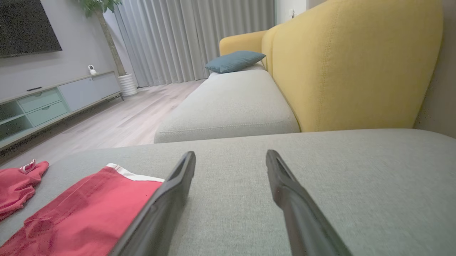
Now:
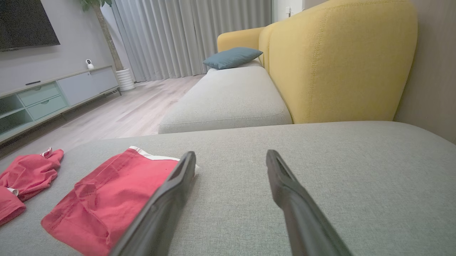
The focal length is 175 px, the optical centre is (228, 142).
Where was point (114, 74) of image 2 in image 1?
[117, 79]
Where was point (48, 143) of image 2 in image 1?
[47, 149]
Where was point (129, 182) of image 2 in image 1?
[96, 214]
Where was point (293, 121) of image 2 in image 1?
[300, 129]
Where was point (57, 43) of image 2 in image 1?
[59, 49]
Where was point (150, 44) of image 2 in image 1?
[153, 50]
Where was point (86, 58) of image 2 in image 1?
[89, 64]
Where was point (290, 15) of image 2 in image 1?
[293, 16]
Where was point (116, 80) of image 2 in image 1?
[119, 85]
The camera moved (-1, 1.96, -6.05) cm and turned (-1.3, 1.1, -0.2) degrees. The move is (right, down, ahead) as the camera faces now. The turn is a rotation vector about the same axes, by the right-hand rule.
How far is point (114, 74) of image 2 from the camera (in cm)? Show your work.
Match in image 1: (117, 79)
Lens distortion: small
Corrected for the turn = (117, 79) rotated by (1.3, -1.1, 0.2) degrees = (111, 73)
Parallax in x = 111 - 114 = -3 px, too small to triangulate
Estimated depth ≈ 280.3 cm
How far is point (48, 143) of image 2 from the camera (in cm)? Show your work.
Match in image 1: (47, 149)
Lens distortion: too large to triangulate
Estimated depth ≈ 159.8 cm
